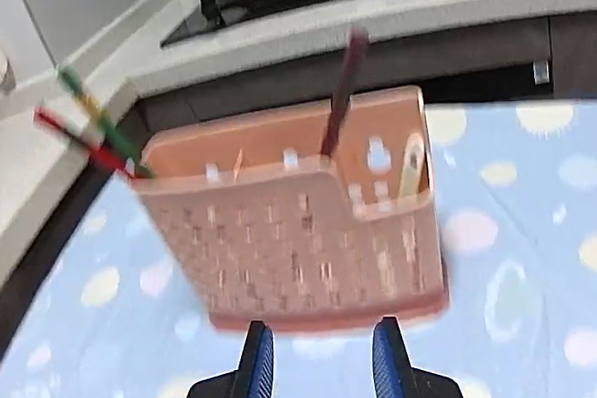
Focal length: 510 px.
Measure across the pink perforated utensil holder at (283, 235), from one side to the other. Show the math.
Real span ≈ 15.7 cm
Opposite edges: (272, 110), (310, 331)
Span in pixels = √((310 - 272)² + (331 - 110)²) = 224 px
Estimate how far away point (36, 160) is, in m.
0.632
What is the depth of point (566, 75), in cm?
72.4
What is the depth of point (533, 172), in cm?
43.5
